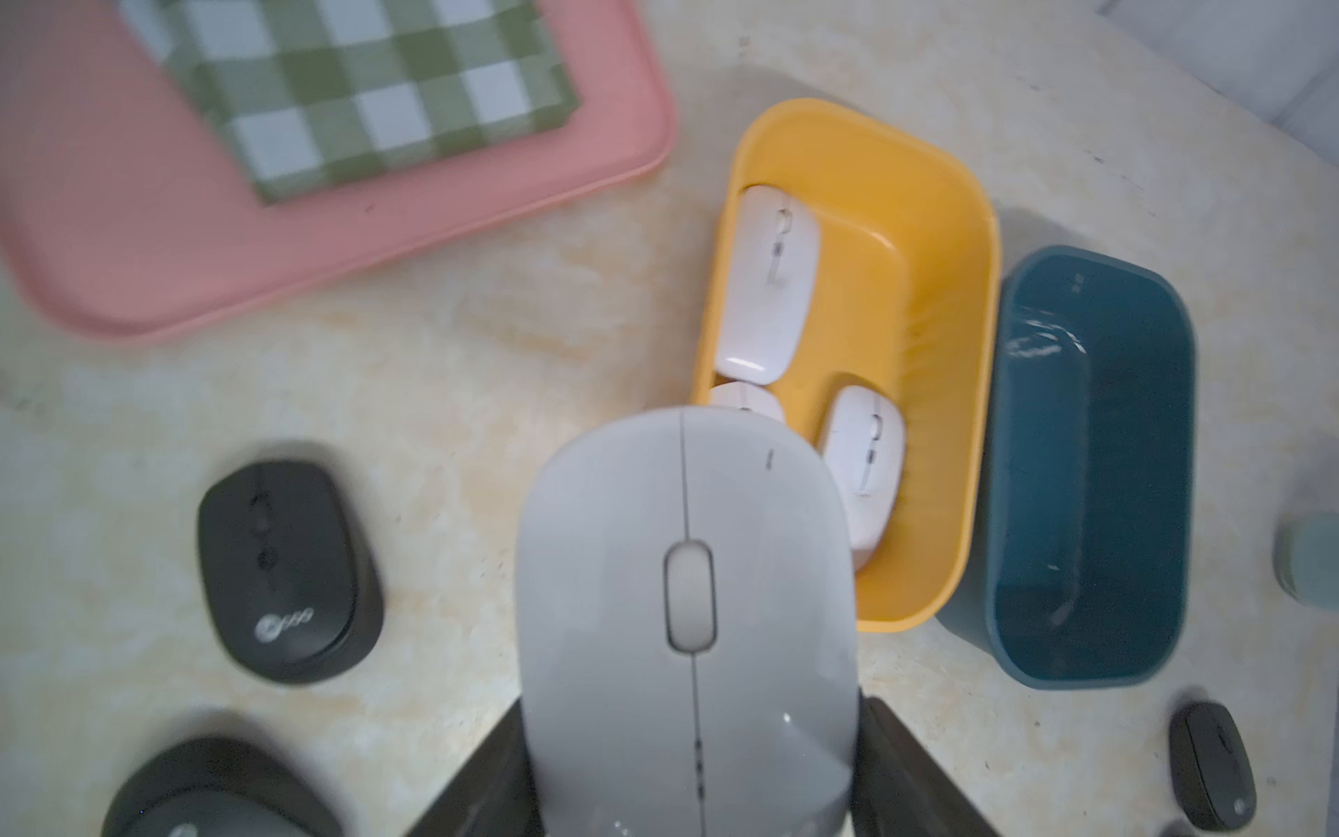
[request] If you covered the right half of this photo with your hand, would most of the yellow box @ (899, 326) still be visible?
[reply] No.
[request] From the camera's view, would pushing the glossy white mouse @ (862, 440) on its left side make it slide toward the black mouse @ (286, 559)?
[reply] No.
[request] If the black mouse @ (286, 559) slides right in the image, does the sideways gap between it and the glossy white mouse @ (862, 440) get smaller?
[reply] Yes.
